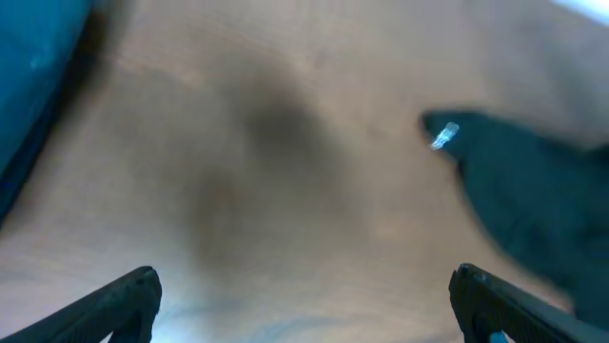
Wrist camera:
What's the sideways correction so the jaws line up with the black fabric at pixel 536,181? Give it in inches. Answer in JSON. Positive means left.
Answer:
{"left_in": -11.2}
Along the approach direction, how far is the black fabric at pixel 536,181 past the fingertips? Give it in inches. Answer in JSON.
Answer:
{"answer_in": 10.5}
